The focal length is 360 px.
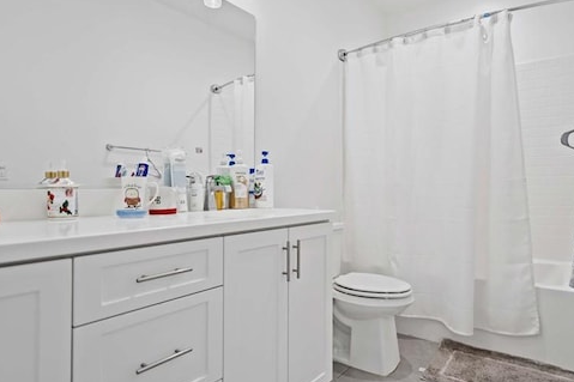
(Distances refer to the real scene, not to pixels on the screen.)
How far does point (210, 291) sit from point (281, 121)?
118 cm

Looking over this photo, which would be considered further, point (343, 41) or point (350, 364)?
point (343, 41)

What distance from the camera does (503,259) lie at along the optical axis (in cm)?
192

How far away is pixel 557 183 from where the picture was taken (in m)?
2.29

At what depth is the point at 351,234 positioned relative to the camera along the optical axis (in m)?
2.48

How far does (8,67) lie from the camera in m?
1.14

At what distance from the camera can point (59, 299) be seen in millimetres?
791

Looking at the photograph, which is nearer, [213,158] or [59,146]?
[59,146]

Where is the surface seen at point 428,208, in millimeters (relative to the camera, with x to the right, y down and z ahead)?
(881, 109, 2153)

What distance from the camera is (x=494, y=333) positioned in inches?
79.8

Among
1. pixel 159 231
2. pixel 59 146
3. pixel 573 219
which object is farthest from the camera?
pixel 573 219

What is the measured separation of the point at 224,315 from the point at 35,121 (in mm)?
851

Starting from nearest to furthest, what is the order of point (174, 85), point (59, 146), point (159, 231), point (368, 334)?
point (159, 231)
point (59, 146)
point (174, 85)
point (368, 334)

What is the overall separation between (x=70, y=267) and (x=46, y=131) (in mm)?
631

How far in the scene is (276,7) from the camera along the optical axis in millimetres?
1956

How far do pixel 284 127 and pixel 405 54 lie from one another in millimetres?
984

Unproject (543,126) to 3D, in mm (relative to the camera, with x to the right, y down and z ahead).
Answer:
(1813, -457, 2349)

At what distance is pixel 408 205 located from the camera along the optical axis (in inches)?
88.5

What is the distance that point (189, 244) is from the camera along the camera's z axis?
1026mm

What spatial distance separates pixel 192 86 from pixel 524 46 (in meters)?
2.35

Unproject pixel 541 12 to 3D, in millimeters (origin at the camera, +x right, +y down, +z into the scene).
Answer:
(1791, -1259, 2307)

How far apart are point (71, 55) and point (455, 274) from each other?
2.11m

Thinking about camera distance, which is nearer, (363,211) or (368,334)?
(368,334)
